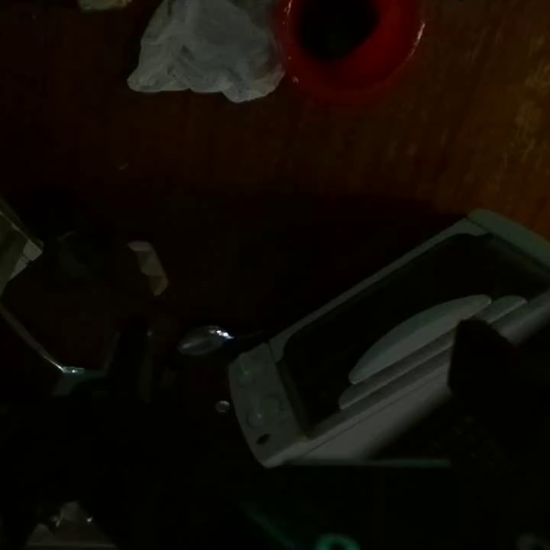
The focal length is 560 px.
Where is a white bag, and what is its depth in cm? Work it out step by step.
Pixel: (208, 54)
Opposite edges: (141, 51), (276, 51)
Apparent size = 276 - 141 = 135 px
True size: about 13.9 cm
Depth = focal length * true size / apparent size = 560 * 13.9 / 135 = 57.7 cm
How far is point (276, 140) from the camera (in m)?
0.633
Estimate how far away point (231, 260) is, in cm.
69.2
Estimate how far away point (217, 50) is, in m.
0.574
